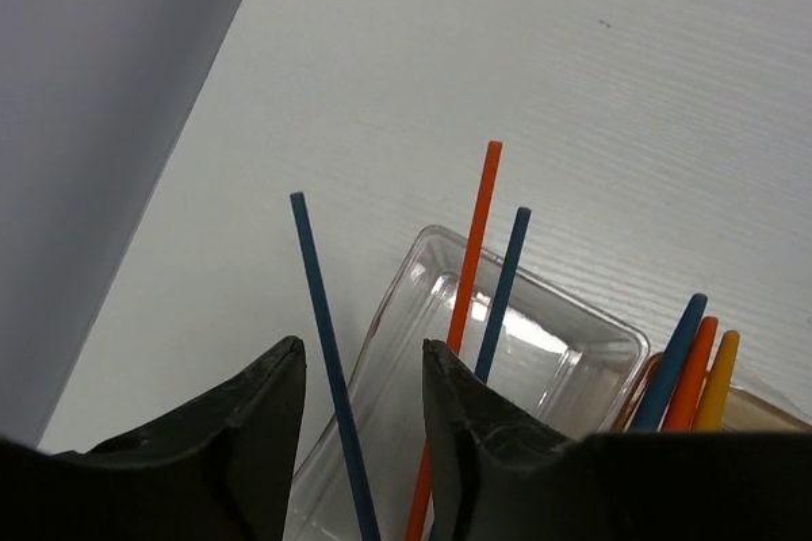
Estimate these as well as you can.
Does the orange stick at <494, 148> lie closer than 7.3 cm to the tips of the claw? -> no
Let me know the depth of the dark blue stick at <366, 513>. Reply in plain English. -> About 20.6 cm.
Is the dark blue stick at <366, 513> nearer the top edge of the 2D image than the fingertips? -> No.
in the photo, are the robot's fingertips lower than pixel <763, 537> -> No.
